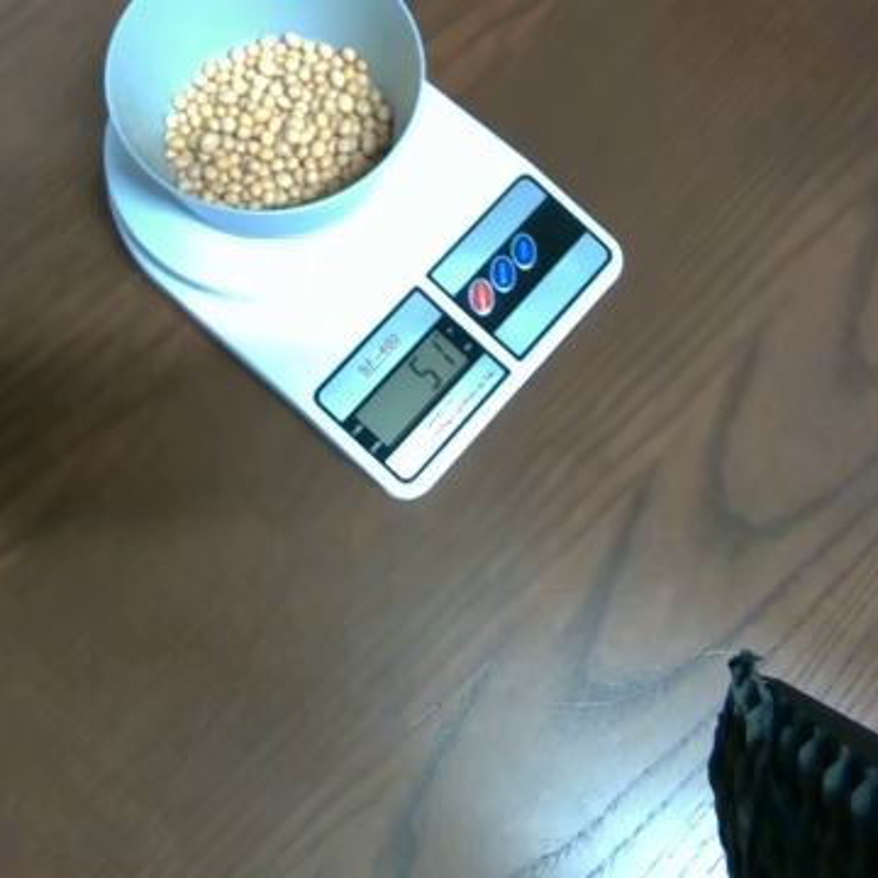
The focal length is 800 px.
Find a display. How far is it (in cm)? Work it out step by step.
Position in the image: (432, 367)
Endpoints: (370, 431), (453, 345)
Size in pixels = √((453 − 370)² + (431 − 345)²) = 120 px
Physical size ≈ 5.2 cm
Depth = focal length × physical size / size in pixels = 800 × 5.2 / 120 = 34.7 cm
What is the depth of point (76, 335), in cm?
36.2
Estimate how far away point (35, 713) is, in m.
0.326
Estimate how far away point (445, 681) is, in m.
0.330
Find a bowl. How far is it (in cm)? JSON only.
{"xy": [157, 49], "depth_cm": 31.7}
